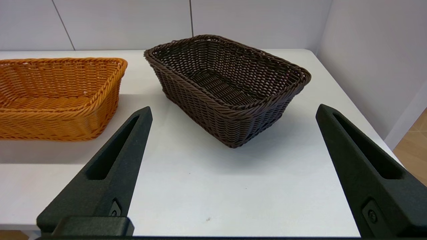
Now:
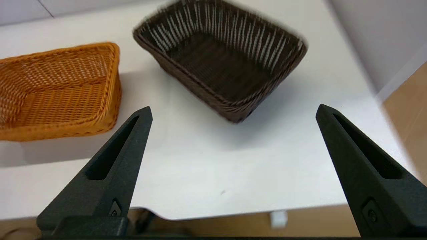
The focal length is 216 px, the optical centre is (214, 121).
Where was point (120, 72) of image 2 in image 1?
[121, 92]
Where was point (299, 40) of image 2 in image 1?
[303, 70]
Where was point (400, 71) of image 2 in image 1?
[406, 113]
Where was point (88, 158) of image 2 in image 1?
[53, 163]
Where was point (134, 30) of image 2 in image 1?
[147, 50]
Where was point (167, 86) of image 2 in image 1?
[165, 108]
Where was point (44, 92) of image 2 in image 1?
[37, 98]
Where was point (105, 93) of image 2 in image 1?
[100, 91]
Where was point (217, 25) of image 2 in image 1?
[223, 64]
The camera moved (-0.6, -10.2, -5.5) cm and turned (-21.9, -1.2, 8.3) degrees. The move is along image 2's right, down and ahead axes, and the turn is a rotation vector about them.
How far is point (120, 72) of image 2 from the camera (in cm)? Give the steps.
In image 1: (121, 92)
Lens distortion: small
Without the rotation = (121, 92) rotated by (21.9, 1.2, -8.3) degrees = (105, 16)
Parallax in y = 16 − 72 = -56 px
Pixels from centre = 16 − 121 = -105 px
Depth = (focal length × move down − pixels from centre × move ahead) / parallax = (216 × (-10.2) − (-105) × (-5.5)) / (-56) = (-2203.2 − 577.5) / (-56) = -2780.7 / (-56) = 49.7 cm
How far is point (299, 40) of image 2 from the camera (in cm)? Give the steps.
In image 1: (303, 70)
Lens distortion: small
Without the rotation = (303, 70) rotated by (21.9, 1.2, -8.3) degrees = (310, -49)
Parallax in y = -49 − 40 = -89 px
Pixels from centre = -49 − 121 = -170 px
Depth = (focal length × move down − pixels from centre × move ahead) / parallax = (216 × (-10.2) − (-170) × (-5.5)) / (-89) = (-2203.2 − 935) / (-89) = -3138.2 / (-89) = 35.3 cm
